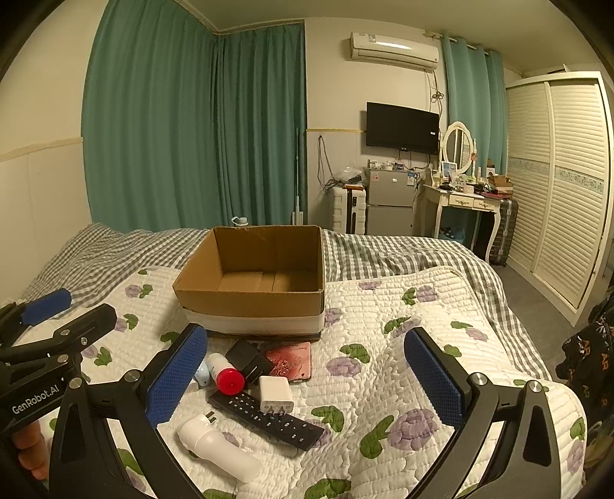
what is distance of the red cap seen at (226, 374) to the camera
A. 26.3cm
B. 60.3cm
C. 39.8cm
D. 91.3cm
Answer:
A
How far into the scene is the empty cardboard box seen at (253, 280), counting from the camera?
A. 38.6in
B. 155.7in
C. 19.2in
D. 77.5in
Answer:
C
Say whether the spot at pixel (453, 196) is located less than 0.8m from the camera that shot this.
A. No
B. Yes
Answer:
A
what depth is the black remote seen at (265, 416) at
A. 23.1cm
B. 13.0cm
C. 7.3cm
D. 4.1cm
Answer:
A
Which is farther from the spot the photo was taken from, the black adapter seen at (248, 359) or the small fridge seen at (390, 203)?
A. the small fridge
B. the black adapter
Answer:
A
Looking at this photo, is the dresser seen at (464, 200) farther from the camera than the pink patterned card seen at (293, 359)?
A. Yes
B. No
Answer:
A
